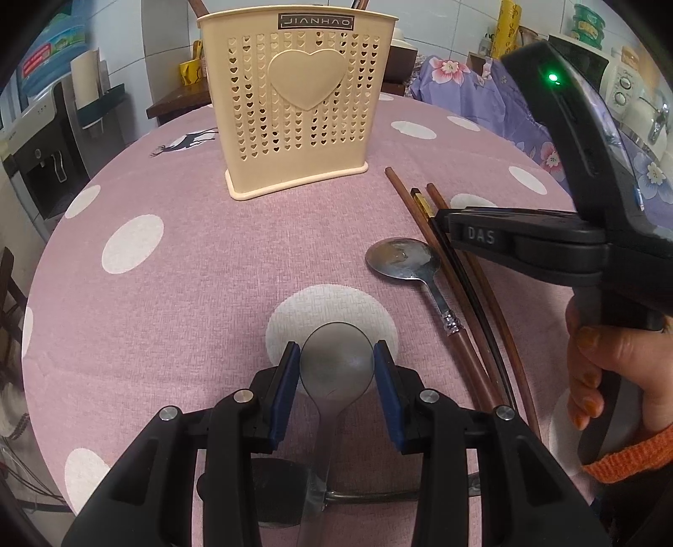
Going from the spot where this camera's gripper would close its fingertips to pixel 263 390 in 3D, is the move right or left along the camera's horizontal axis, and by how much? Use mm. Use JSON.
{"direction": "left", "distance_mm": 26}

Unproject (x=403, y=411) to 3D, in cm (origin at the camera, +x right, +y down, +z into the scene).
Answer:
(2.1, 4.1, 7.3)

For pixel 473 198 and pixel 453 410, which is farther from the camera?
pixel 473 198

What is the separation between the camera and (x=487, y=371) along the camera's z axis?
0.408ft

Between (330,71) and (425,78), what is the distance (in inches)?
27.10

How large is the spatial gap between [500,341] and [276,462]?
0.474 feet

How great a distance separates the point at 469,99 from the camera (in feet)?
1.84

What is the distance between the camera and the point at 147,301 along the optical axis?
0.14m

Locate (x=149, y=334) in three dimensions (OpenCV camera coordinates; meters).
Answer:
(-0.114, 0.032, 0.124)

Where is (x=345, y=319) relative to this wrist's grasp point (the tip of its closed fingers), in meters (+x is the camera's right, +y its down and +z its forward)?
(0.005, -0.014, 0.010)

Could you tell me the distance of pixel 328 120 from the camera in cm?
17.2

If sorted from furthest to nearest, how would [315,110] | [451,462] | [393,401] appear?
1. [315,110]
2. [393,401]
3. [451,462]

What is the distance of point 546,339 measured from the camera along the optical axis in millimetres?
137

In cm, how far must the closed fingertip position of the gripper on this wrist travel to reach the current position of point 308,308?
2.9

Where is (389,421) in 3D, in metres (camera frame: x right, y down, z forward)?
(0.018, 0.048, 0.079)

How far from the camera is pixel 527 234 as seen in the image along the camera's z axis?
0.07 m

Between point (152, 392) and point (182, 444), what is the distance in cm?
7.4

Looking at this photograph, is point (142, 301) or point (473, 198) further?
point (473, 198)

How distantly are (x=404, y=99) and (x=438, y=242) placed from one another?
0.45m

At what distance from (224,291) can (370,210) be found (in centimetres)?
12.4

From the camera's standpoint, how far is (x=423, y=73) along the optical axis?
1.852 feet

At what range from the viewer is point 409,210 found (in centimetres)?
20.0

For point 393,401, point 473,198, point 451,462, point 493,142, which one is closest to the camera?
point 451,462

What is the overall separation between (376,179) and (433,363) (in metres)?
0.17

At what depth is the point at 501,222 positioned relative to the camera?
84 mm

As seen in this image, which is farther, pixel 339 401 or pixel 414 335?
pixel 414 335

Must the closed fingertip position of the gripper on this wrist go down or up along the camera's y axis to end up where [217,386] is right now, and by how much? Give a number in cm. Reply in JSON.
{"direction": "down", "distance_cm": 1.8}
